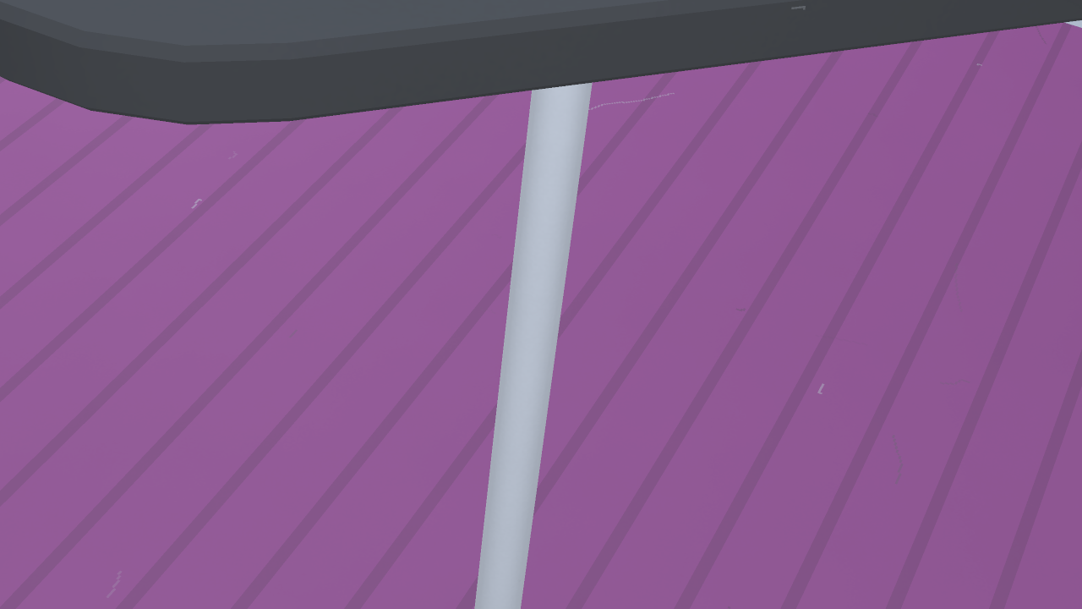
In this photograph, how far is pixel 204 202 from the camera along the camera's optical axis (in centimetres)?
60.8

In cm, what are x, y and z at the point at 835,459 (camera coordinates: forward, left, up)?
(54.1, -9.0, -4.8)

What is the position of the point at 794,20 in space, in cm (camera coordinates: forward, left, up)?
(16.6, -2.4, 2.7)

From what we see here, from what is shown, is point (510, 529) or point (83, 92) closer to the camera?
point (83, 92)

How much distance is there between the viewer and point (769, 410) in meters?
0.555

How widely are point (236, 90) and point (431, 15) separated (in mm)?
18

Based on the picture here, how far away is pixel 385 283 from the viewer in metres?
0.584

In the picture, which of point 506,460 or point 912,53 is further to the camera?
point 912,53

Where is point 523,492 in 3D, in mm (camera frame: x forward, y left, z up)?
(339, 3, -36)

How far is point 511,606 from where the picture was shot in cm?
36.1

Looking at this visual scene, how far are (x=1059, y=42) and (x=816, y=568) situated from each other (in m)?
0.335

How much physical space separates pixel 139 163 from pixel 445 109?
0.382ft

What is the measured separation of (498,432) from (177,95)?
0.188m

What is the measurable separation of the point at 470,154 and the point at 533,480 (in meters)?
0.320

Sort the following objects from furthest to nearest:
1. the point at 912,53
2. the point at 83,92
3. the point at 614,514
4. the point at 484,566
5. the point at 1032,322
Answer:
the point at 912,53 > the point at 1032,322 > the point at 614,514 > the point at 484,566 > the point at 83,92

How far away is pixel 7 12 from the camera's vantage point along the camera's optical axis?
14.9 cm

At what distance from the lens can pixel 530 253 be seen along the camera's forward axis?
0.301 m

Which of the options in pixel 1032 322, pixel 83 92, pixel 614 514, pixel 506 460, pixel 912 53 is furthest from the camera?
pixel 912 53

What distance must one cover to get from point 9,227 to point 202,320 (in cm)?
8.0

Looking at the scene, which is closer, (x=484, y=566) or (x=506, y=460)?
(x=506, y=460)

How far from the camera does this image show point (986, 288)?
61.4 cm

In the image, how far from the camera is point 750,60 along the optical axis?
0.167 metres

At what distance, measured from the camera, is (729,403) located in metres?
0.556
